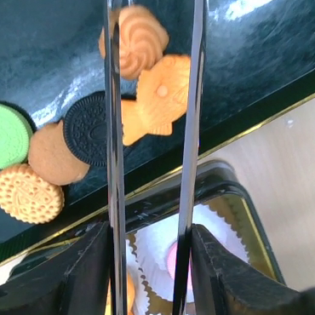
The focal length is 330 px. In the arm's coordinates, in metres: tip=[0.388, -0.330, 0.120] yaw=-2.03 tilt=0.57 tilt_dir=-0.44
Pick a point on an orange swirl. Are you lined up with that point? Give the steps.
Orange swirl: pixel (142, 36)
Spot straight below the gripper: (156, 181)
Offset right in the image ≈ -0.007 m
Offset up in the image ≈ 0.088 m
Image right, in the arm's axes = (cos(yaw), sin(yaw)) = (cos(-2.03), sin(-2.03)) = (-0.443, -0.896)
Image up, in the arm's axes = (-sin(yaw), cos(yaw)) = (0.896, -0.443)
Move = offset right · image right + offset up · image up = -0.007 · (-0.443, -0.896) + 0.088 · (0.896, -0.443) = (0.082, -0.033) m
Target = tip + move = (0.388, -0.330) + (0.082, -0.033) = (0.470, -0.363) m
Length of the move = √(0.082² + (-0.033)²) = 0.088 m
Lined up (within 0.02 m)? 0.088 ≥ 0.02, so no
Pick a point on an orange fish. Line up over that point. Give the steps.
Orange fish: pixel (160, 98)
Spot straight below the gripper: (156, 181)
Offset right in the image ≈ 0.003 m
Offset up in the image ≈ 0.053 m
Image right, in the arm's axes = (cos(yaw), sin(yaw)) = (cos(-2.03), sin(-2.03)) = (-0.443, -0.896)
Image up, in the arm's axes = (-sin(yaw), cos(yaw)) = (0.896, -0.443)
Move = offset right · image right + offset up · image up = 0.003 · (-0.443, -0.896) + 0.053 · (0.896, -0.443) = (0.046, -0.026) m
Target = tip + move = (0.388, -0.330) + (0.046, -0.026) = (0.434, -0.356) m
Length of the move = √(0.046² + (-0.026)²) = 0.053 m
Already lined up (within 0.02 m)? 0.053 ≥ 0.02, so no
